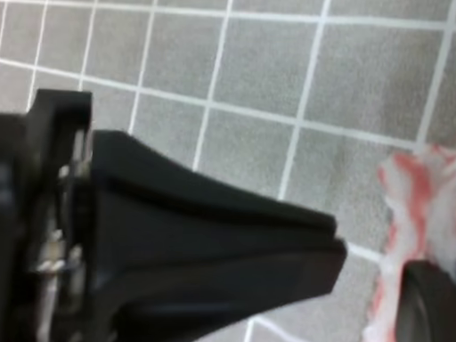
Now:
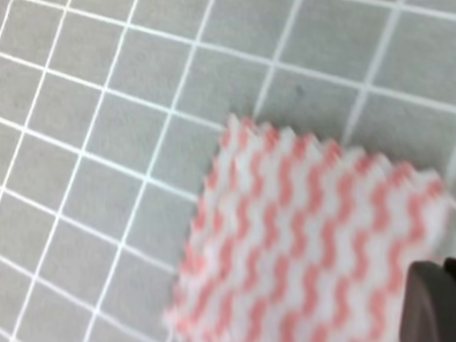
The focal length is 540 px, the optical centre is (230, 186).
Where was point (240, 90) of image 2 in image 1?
[399, 78]
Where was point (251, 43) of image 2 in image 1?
[410, 3]
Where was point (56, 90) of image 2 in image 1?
[152, 114]
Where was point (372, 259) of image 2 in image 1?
out of view
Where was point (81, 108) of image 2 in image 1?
[183, 133]
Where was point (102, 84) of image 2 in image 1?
[205, 98]
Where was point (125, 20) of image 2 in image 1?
[223, 8]
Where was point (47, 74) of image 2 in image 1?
[140, 95]
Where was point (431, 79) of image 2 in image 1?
out of view
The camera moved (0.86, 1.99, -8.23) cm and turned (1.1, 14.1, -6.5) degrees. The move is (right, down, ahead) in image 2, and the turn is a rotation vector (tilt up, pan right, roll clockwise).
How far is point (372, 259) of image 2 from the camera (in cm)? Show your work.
Same point in image 1: out of view, so can't triangulate
Estimated depth ~ 23.2 cm
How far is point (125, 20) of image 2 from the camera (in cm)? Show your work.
Same point in image 1: (223, 8)
Lens distortion: small
With the camera's turn undone = (223, 8) rotated by (-1.1, -14.1, 6.5) degrees = (108, 7)
Parallax in x = 108 - 125 = -17 px
Pixels from centre = 108 - 230 = -122 px
Depth = (focal length * move right - pixels from centre * move ahead) / parallax = (540 * 0.86 - (-122) * (-8.23)) / (-17) = (464.4 - 1004.06) / (-17) = -539.66 / (-17) = 31.7 cm
